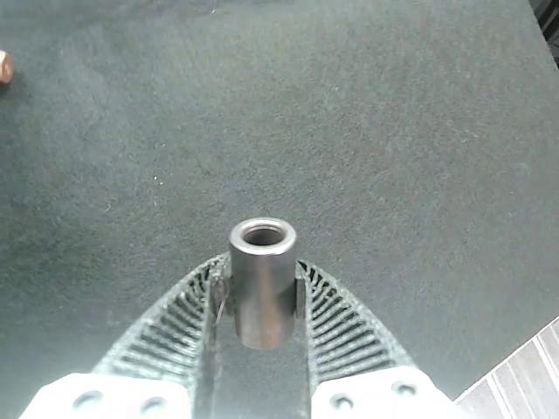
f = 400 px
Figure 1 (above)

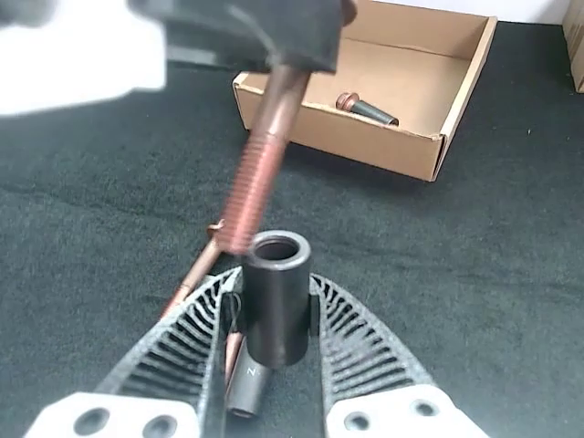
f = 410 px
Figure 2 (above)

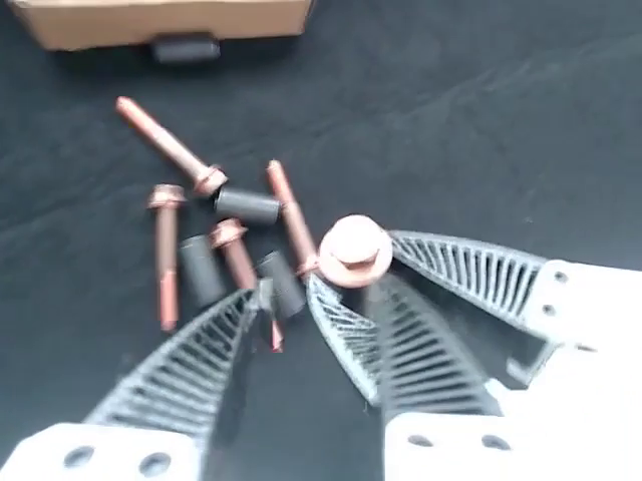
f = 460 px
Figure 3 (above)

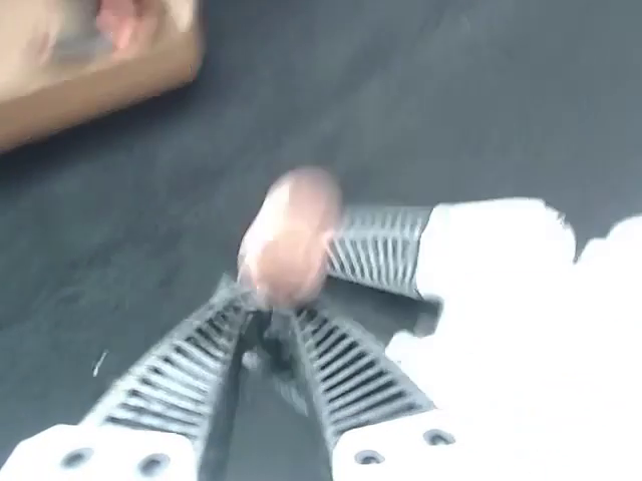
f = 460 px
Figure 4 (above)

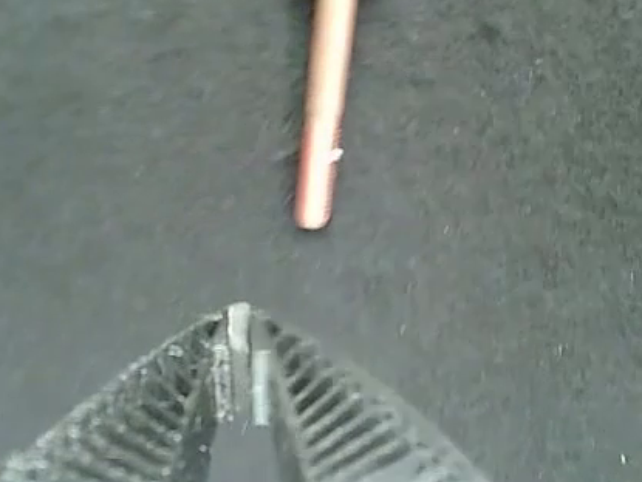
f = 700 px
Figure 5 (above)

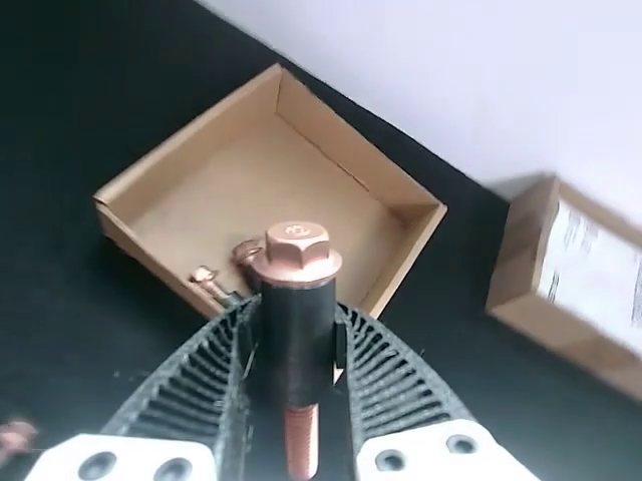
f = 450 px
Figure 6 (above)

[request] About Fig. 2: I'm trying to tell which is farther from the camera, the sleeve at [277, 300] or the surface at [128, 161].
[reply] the surface at [128, 161]
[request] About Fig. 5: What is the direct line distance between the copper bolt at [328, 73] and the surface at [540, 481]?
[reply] ~12.9 centimetres
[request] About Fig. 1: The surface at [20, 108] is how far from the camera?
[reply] ~20.4 centimetres
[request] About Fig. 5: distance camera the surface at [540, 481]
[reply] ~20.2 centimetres
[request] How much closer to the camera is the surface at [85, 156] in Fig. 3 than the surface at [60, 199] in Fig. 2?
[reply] 10.7 centimetres
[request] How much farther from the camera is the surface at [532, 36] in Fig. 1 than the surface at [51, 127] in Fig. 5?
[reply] 21.1 centimetres
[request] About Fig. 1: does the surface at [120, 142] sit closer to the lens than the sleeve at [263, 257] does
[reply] no
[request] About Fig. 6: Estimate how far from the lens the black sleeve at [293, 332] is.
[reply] ~11.5 centimetres
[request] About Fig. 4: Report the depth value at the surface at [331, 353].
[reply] ~9.9 centimetres
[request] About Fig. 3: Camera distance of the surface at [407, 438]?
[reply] ~7.4 centimetres
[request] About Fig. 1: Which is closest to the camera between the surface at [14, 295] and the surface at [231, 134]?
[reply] the surface at [14, 295]
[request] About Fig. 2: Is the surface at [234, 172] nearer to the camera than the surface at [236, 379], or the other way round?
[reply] the surface at [236, 379]
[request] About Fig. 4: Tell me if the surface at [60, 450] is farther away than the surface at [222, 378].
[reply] no
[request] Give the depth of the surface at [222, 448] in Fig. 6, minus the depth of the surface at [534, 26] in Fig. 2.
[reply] -31.0 centimetres
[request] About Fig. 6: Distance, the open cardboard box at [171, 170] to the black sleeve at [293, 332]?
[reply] ~19.1 centimetres
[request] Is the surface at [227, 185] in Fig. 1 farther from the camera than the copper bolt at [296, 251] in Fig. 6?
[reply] yes
